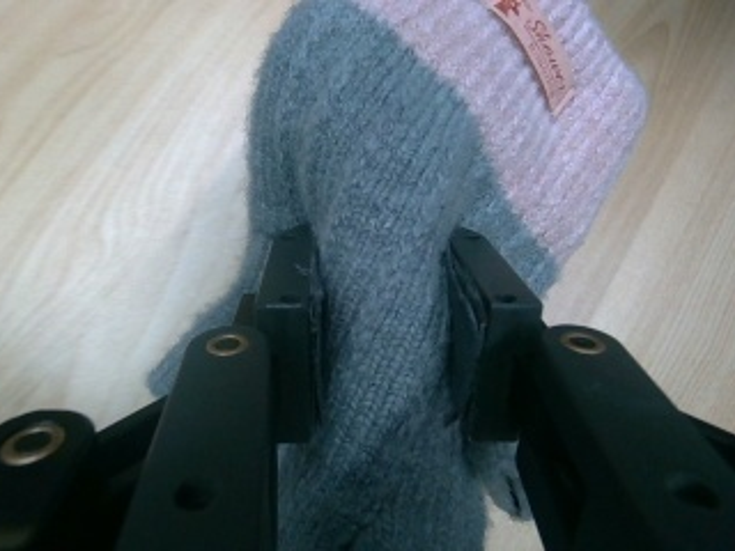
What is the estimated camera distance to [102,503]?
6.2 cm

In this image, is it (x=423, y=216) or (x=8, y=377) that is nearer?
(x=423, y=216)

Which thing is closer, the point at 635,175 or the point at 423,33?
the point at 423,33

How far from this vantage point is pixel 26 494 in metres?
0.050

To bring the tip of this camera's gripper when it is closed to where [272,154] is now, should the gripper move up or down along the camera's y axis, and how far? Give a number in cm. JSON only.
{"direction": "up", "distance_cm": 3.0}

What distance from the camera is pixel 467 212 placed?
0.111 m

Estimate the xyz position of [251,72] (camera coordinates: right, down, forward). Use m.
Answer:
(-0.056, -0.098, 0.237)

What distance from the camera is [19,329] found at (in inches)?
7.82

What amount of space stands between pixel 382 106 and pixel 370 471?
0.070 m

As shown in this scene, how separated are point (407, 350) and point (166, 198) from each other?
6.52 inches

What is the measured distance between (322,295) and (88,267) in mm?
158

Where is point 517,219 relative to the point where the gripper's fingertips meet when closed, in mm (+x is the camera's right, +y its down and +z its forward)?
(30, -15, 4)

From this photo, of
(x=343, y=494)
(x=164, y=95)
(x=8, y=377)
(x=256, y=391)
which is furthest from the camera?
(x=164, y=95)

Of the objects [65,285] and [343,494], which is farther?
[65,285]

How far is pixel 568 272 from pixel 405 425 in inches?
6.30

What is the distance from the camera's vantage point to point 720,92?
25.6 cm

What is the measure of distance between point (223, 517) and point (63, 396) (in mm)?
184

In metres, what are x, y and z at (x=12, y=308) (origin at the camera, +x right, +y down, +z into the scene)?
(-0.149, 0.014, 0.200)

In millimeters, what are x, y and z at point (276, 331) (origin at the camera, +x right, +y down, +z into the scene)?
(-15, 9, 80)

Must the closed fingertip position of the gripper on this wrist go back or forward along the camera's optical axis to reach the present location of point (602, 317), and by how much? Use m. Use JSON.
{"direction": "forward", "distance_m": 0.110}

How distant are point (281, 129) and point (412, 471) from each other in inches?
2.98

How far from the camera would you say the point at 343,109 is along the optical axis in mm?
100

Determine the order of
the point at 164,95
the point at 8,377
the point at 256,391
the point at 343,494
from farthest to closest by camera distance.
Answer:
the point at 164,95 → the point at 8,377 → the point at 343,494 → the point at 256,391

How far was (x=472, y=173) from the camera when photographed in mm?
109

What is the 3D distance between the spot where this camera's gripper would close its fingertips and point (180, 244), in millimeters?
134

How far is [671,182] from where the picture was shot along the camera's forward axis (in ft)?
0.791

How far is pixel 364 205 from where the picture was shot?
3.80 inches
